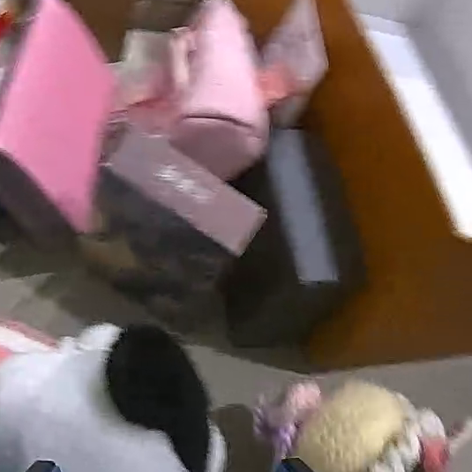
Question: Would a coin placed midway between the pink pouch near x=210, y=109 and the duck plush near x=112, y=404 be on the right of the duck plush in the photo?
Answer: yes

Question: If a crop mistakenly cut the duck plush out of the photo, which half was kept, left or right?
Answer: right

